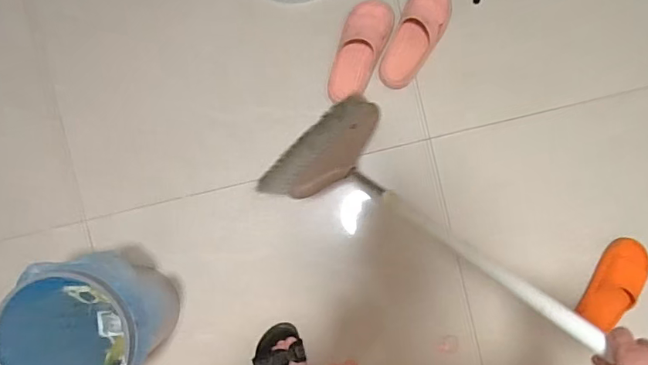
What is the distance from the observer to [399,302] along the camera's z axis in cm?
105.0

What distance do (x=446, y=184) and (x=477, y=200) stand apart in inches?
3.26

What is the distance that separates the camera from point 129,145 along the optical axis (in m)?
1.13

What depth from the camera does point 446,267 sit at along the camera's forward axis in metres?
1.03

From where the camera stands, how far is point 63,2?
112.2 centimetres

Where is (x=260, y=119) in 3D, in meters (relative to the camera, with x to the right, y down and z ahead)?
(-0.137, -0.137, 1.083)

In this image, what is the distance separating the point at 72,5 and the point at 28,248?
609 millimetres

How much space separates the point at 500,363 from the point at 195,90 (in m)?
0.93

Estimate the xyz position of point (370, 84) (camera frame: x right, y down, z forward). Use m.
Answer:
(0.108, -0.218, 1.085)

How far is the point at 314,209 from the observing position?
1.05 metres

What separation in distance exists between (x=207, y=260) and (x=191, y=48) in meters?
0.48

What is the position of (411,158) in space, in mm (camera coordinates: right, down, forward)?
(197, -53, 1055)

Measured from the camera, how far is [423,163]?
3.439ft

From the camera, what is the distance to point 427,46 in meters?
1.02

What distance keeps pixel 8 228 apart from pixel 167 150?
1.566 feet

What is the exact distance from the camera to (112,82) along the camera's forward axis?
112.6 cm

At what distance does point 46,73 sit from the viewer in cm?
114.4

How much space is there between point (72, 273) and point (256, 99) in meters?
0.51
